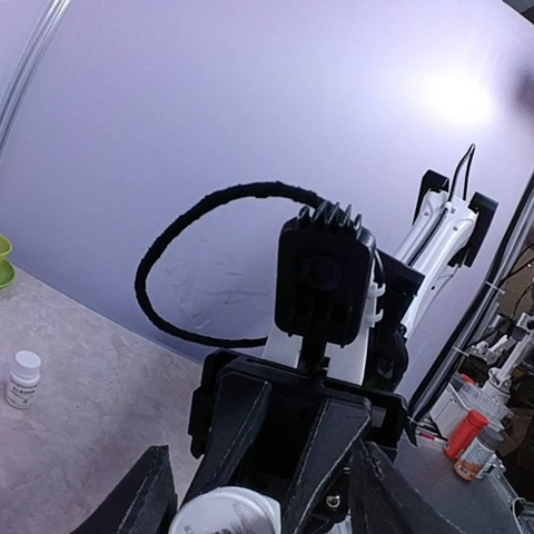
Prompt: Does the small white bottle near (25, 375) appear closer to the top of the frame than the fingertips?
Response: yes

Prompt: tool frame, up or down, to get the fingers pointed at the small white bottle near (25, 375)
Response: down

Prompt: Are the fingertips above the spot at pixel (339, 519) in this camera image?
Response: yes

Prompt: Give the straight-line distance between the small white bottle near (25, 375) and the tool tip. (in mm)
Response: ~349 mm

